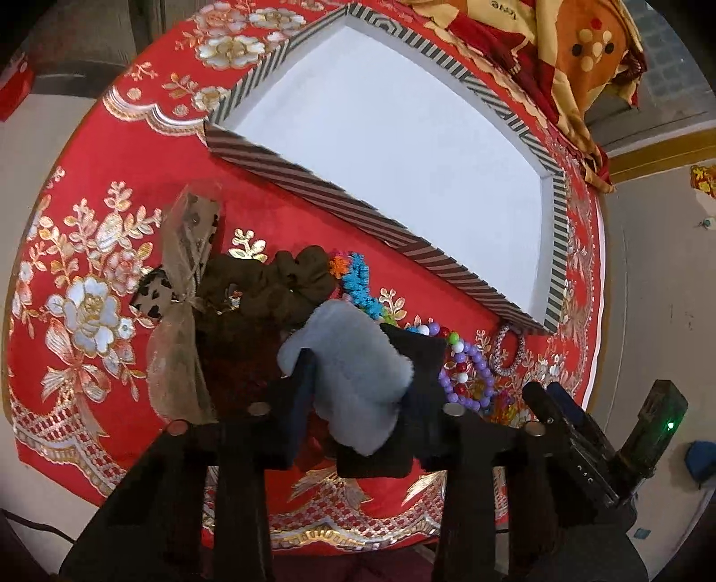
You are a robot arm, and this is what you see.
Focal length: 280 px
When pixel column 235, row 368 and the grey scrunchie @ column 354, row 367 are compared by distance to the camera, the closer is the grey scrunchie @ column 354, row 367.
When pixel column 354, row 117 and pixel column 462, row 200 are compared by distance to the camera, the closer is pixel column 354, row 117.
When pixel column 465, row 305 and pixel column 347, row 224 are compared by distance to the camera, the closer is pixel column 347, row 224.
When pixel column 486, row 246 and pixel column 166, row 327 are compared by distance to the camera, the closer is pixel column 166, row 327.
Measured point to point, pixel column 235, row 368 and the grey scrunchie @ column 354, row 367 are 6.8 centimetres apart.
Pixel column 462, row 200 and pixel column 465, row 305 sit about 9.3 centimetres from each other.
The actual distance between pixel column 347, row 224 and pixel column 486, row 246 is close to 13.8 centimetres.
